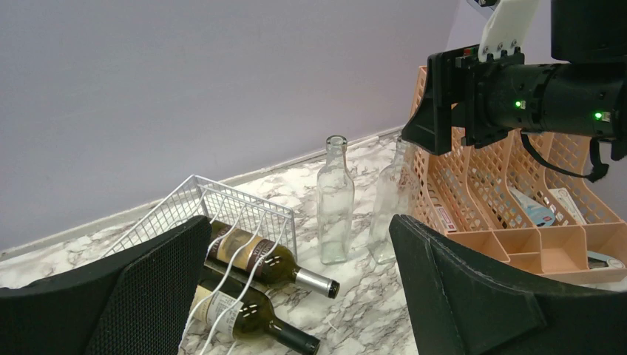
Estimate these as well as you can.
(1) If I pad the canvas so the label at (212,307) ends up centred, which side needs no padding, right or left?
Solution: Right
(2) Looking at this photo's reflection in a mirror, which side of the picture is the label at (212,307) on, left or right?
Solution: Right
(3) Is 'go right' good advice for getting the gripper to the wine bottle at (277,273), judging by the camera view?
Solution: No
